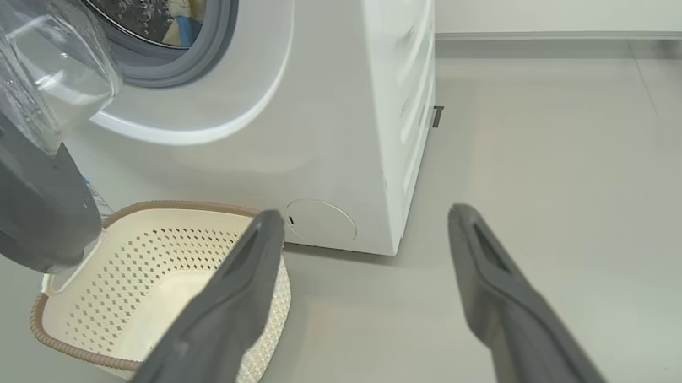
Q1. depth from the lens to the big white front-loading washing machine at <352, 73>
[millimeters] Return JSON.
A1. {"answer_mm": 406}

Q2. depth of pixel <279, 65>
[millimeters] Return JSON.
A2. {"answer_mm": 439}

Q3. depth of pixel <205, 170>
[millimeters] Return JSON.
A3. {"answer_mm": 593}

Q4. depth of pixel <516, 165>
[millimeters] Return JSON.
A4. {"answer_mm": 739}

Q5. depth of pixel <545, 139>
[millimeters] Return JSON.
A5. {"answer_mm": 777}

